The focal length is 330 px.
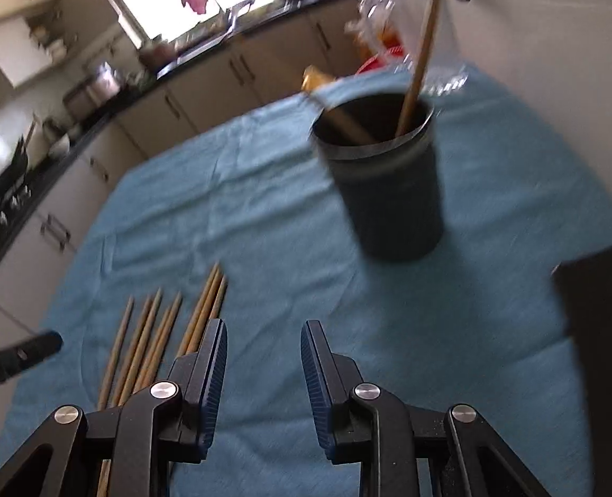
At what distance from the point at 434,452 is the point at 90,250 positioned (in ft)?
1.77

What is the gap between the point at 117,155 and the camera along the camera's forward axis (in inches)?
53.89

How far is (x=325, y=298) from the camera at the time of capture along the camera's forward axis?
236mm

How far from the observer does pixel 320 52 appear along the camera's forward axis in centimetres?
122.3

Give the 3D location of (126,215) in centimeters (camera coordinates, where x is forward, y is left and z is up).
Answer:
(47.1, 29.0, 5.3)

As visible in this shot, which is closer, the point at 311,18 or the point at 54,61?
the point at 311,18

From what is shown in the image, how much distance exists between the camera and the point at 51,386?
269 millimetres

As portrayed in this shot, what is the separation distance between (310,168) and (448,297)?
8.40 inches

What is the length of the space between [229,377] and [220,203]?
223 mm

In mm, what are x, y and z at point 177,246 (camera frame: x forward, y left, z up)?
(353, 147, 3)

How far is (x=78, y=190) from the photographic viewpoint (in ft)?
3.60

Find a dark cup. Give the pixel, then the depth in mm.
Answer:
(389, 191), 180 mm

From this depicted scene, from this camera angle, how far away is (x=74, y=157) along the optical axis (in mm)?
1097

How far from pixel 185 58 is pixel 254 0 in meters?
0.46

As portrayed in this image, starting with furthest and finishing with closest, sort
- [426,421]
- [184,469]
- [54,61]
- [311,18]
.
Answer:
[54,61] → [311,18] → [184,469] → [426,421]

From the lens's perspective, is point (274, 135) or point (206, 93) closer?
point (274, 135)

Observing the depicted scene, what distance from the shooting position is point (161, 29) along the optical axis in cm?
156.6

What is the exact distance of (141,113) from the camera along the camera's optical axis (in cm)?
138.5
